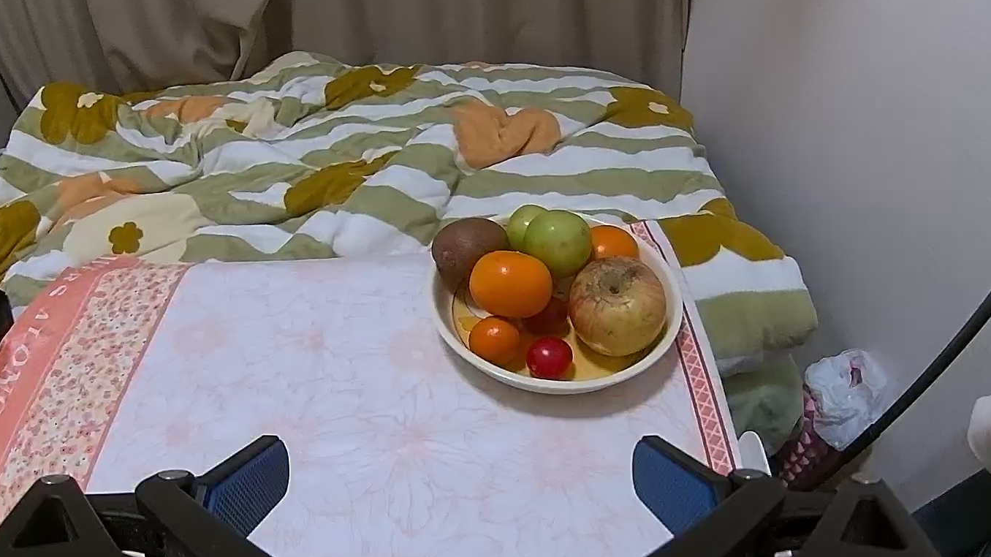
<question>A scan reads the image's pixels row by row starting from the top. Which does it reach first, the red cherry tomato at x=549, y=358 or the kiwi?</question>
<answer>The kiwi.</answer>
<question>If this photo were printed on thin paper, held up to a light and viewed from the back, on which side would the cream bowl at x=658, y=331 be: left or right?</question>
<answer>Left.</answer>
